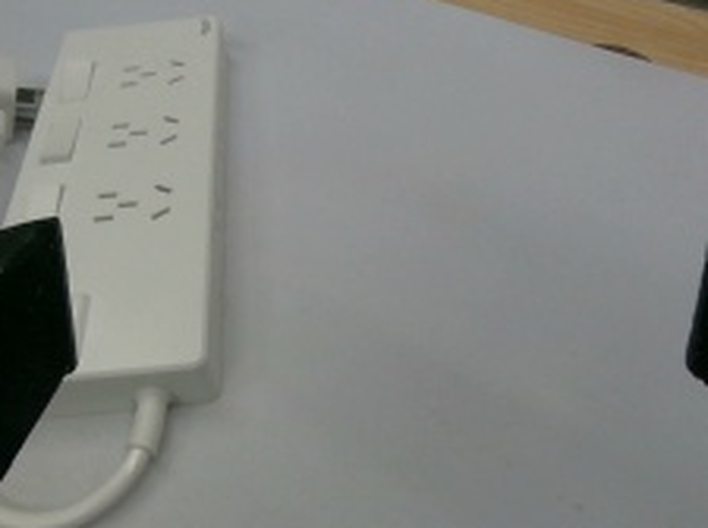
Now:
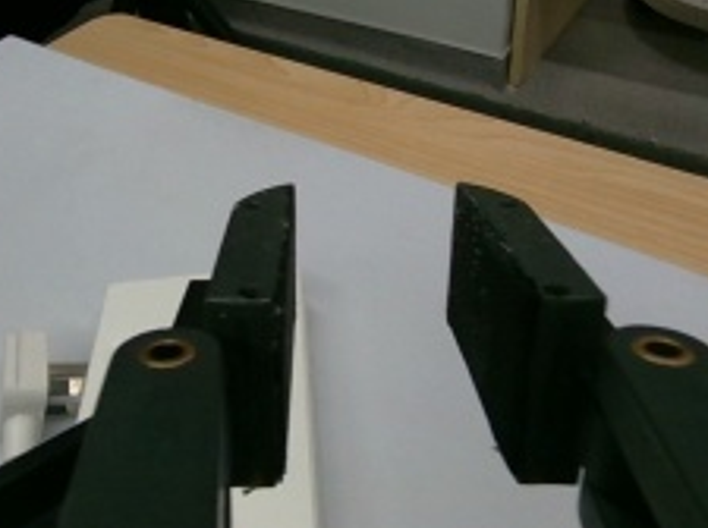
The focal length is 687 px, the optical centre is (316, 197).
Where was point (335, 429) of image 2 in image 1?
[241, 128]
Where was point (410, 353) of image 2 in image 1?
[305, 83]
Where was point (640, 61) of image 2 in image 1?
out of view
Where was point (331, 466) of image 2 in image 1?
[236, 149]
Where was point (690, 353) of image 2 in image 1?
on the gripper
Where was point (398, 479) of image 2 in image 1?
[284, 154]
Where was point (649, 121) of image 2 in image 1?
hidden
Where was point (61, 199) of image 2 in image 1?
out of view
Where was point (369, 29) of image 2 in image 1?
out of view
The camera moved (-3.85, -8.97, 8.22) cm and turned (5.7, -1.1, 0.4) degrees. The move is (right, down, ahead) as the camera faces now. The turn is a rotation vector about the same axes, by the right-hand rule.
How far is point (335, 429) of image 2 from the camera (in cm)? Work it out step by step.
In image 1: (241, 128)
Lens distortion: small
With the camera's turn undone = (241, 128) rotated by (-5.7, 1.1, -0.4) degrees = (254, 197)
Disparity in y = 197 − 429 = -232 px
Pixels from centre = 197 − 197 = 0 px
Depth = (focal length × move down − pixels from centre × move ahead) ÷ disparity = (687 × (-8.97) − 0 × 8.22) ÷ (-232) = (-6162.39 − 0) ÷ (-232) = -6162.39 ÷ (-232) = 26.6 cm
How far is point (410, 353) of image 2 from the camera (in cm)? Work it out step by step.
In image 1: (305, 83)
Lens distortion: small
With the camera's turn undone = (305, 83) rotated by (-5.7, 1.1, -0.4) degrees = (318, 152)
Disparity in y = 152 − 353 = -201 px
Pixels from centre = 152 − 197 = -45 px
Depth = (focal length × move down − pixels from centre × move ahead) ÷ disparity = (687 × (-8.97) − (-45) × 8.22) ÷ (-201) = (-6162.39 − (-369.9)) ÷ (-201) = -5792.49 ÷ (-201) = 28.8 cm
